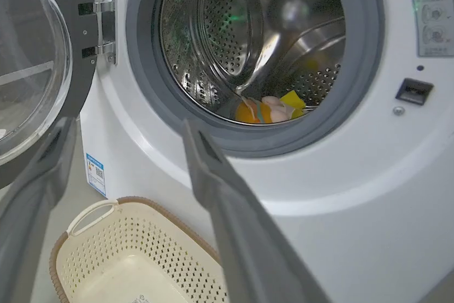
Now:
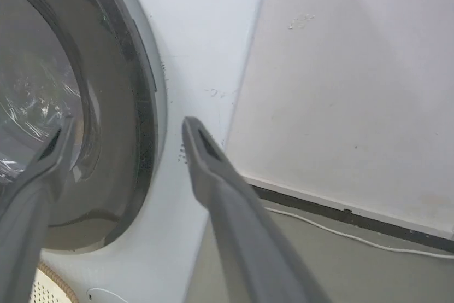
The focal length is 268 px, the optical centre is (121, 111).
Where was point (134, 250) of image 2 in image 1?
[341, 250]
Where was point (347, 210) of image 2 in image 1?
out of view
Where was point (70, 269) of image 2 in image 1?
hidden
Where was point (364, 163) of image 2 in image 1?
out of view
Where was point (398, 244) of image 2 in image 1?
out of view
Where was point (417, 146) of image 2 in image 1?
out of view
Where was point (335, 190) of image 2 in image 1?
out of view
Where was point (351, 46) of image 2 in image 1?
out of view
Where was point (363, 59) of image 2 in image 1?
out of view
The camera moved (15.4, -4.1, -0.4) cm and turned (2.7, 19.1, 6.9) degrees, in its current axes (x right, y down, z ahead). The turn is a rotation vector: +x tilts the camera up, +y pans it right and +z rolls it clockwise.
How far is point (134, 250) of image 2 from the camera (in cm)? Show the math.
Same point in image 1: (341, 250)
Lens distortion: too large to triangulate
Depth ≈ 38.6 cm
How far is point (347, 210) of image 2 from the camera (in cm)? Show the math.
Same point in image 1: out of view, so can't triangulate
Depth ≈ 73.4 cm
